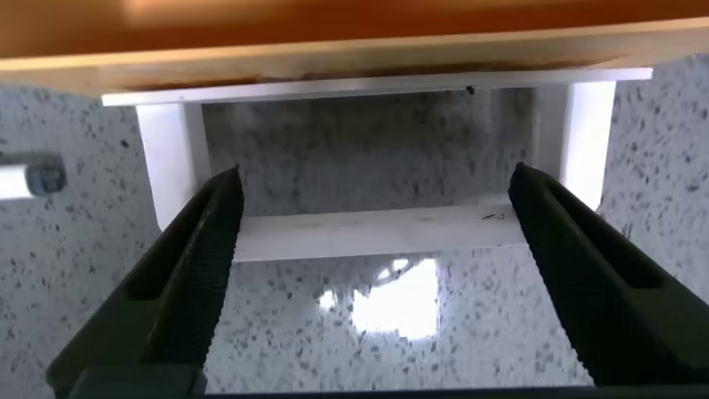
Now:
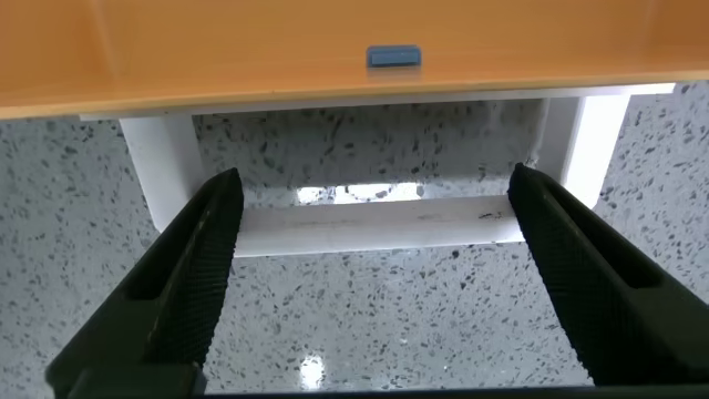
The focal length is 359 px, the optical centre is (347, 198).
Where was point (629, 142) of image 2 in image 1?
hidden
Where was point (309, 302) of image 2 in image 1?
out of view
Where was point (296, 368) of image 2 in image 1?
out of view
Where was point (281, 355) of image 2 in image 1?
out of view
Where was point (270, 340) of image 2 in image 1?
out of view
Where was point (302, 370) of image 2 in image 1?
out of view
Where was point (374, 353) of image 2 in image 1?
out of view
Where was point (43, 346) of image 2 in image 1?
out of view
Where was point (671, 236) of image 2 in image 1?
out of view
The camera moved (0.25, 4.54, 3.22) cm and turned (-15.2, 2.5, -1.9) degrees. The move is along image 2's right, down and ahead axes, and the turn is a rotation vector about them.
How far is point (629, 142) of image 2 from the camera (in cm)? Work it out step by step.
Same point in image 1: hidden, so can't triangulate
Depth by eye ≈ 14.8 cm
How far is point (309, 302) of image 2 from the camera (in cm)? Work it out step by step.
Same point in image 1: out of view, so can't triangulate
Depth by eye ≈ 17.6 cm
